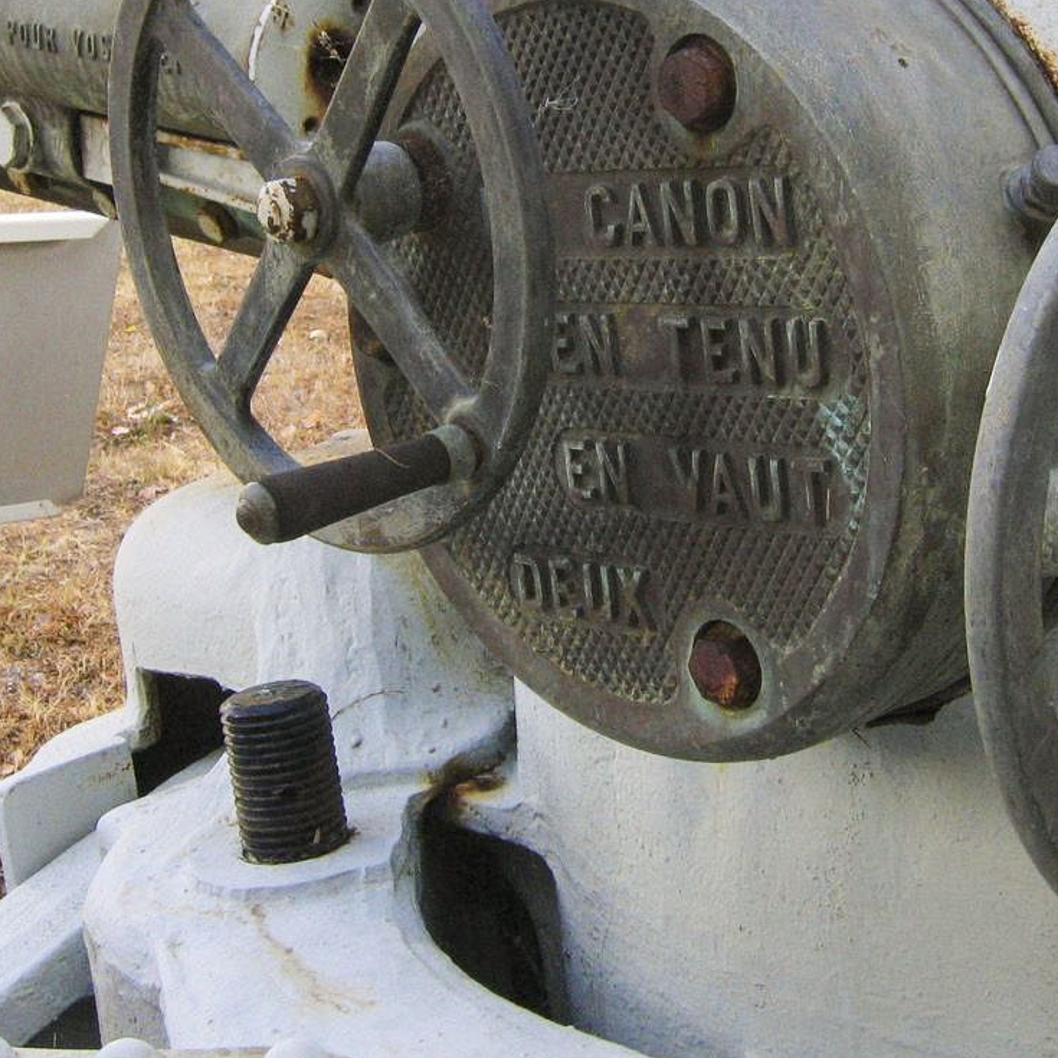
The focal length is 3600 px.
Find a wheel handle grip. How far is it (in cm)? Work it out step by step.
Position in the image: (340, 487)
Opposite edges: (235, 520), (448, 452)
Size in pixels = sqrt((448 - 235)^2 + (520 - 452)^2) = 224 px
Physical size: about 10.0 cm
Distance from the camera = focal length * physical size / size in pixels = 3600 * 10.0 / 224 = 160.7 cm
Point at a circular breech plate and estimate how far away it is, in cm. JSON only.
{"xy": [672, 390], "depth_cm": 168.4}
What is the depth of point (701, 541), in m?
1.69
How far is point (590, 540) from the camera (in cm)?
174.8
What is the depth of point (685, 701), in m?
1.70
